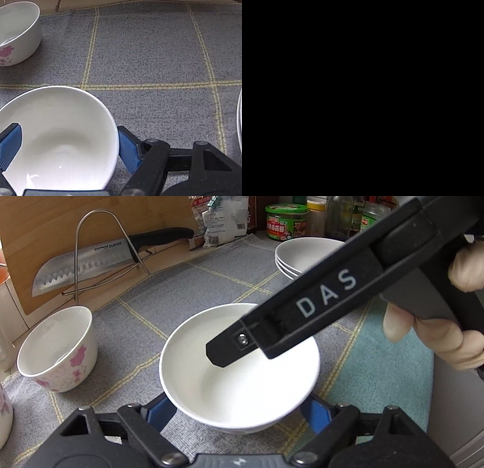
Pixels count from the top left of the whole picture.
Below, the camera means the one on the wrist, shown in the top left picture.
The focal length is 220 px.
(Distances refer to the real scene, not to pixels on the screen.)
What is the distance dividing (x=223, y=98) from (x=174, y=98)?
2.22 inches

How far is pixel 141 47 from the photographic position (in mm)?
281

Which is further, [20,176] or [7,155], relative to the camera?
[20,176]

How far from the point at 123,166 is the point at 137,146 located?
0.10 metres

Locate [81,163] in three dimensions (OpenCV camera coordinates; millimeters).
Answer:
(-26, 46, 152)

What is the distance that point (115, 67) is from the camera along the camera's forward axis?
0.872ft

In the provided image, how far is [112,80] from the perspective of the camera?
10.02 inches

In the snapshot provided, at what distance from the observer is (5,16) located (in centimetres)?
29.5

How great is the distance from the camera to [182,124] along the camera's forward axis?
21.6cm

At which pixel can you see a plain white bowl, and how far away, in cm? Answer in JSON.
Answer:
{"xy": [63, 148], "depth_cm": 16.5}

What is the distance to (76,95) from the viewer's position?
0.16 metres

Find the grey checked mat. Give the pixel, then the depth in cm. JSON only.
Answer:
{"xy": [151, 51], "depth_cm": 27.5}

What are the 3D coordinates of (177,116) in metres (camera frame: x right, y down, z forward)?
(0.057, 0.019, 0.221)

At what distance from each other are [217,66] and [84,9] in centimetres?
22.6

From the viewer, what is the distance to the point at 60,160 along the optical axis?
0.526ft

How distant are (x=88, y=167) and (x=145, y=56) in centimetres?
16.5

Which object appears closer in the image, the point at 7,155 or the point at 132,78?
the point at 7,155

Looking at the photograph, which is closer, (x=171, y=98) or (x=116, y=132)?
(x=116, y=132)

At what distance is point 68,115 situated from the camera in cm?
16.3
